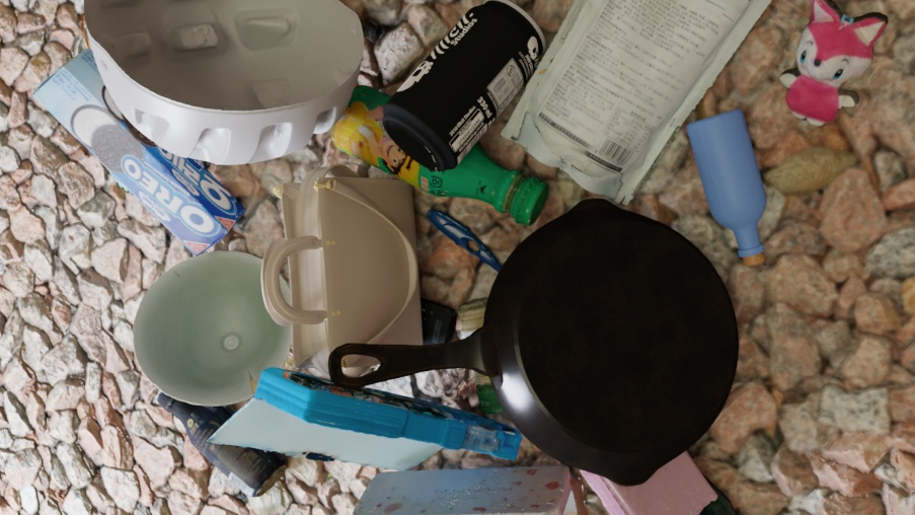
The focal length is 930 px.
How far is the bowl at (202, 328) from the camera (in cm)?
99.2
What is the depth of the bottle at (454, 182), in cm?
86.9
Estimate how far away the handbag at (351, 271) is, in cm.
84.3
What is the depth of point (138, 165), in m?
0.918
